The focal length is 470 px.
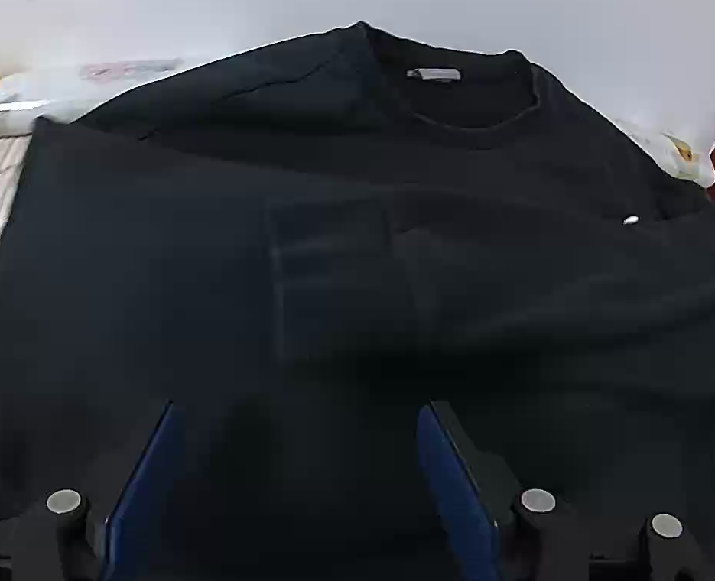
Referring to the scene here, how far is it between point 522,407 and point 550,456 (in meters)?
0.026

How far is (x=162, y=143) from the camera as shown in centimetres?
25.5

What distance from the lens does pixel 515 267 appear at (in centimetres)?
24.7

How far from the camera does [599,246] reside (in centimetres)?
28.2

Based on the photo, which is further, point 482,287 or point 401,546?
point 482,287

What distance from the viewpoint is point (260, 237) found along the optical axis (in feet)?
0.739

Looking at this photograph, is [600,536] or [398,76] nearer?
[600,536]

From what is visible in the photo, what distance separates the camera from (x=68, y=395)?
0.149m

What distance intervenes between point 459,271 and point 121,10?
11.44 inches

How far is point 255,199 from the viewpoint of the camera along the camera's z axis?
0.786ft

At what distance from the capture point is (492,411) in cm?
19.0

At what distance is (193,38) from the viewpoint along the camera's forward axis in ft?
0.975

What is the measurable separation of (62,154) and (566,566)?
0.933ft

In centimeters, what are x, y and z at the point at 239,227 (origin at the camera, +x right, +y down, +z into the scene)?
(-5.8, -3.1, 22.6)

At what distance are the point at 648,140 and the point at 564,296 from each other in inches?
14.28

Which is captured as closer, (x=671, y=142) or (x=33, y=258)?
(x=33, y=258)

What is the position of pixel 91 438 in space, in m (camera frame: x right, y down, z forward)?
(-0.092, 0.053, 0.141)

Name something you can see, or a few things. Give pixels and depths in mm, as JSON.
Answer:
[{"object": "black sweatshirt", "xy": [346, 247], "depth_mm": 235}]
